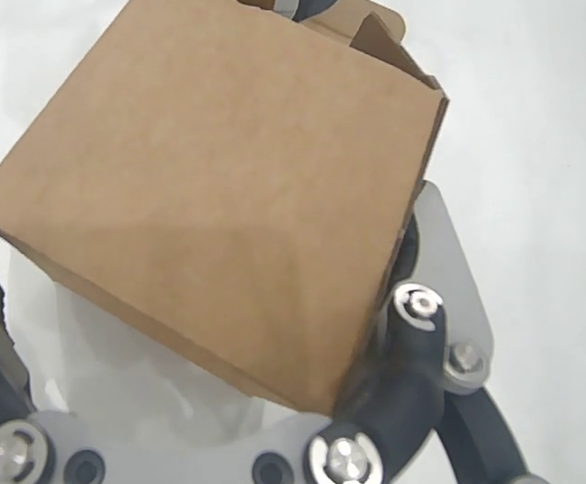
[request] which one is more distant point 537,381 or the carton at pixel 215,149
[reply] Farther: point 537,381
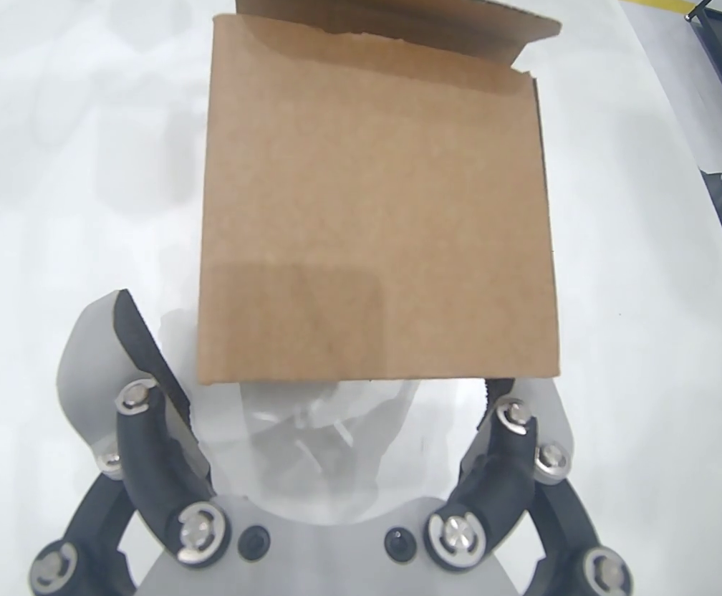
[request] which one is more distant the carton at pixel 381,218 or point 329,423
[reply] Farther: point 329,423
